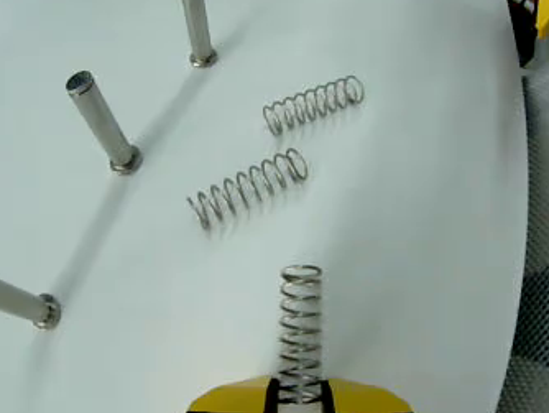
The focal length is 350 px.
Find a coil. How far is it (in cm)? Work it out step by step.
Location: (249, 186)
Edge pixels: (196, 213), (303, 160)
Apparent size = √((303 − 196)² + (213 − 160)²) = 119 px
Physical size ≈ 5.5 cm
Distance from the camera = focal length × physical size ÷ apparent size = 350 × 5.5 ÷ 119 = 16.2 cm
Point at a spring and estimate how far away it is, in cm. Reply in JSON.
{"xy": [296, 109], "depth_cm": 17.1}
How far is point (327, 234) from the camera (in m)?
0.15
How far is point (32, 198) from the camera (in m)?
0.15
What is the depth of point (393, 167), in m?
0.16
